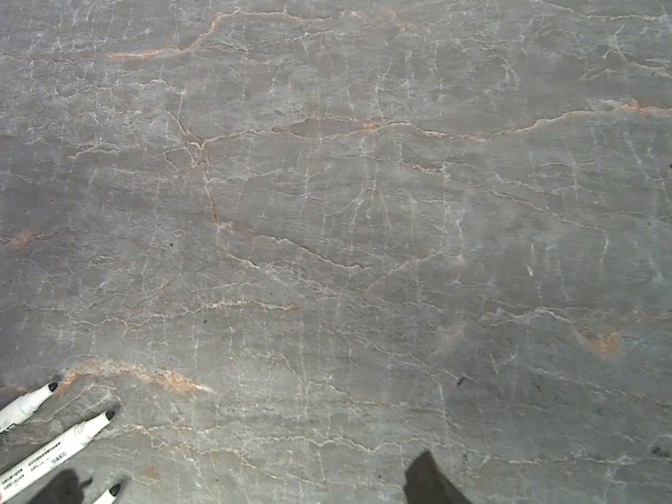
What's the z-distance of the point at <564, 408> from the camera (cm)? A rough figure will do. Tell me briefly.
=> The camera sees the point at <564, 408> at a depth of 24 centimetres.
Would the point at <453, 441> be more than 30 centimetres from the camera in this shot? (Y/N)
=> N
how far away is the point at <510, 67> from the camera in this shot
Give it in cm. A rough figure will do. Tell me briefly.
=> From the lens, the point at <510, 67> is about 32 centimetres away.
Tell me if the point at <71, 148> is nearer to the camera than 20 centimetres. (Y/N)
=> N
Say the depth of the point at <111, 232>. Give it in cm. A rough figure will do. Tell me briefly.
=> The z-distance from the camera to the point at <111, 232> is 27 centimetres.
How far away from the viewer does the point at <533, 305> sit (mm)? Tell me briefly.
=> Along the camera's viewing axis, the point at <533, 305> is 262 millimetres out.
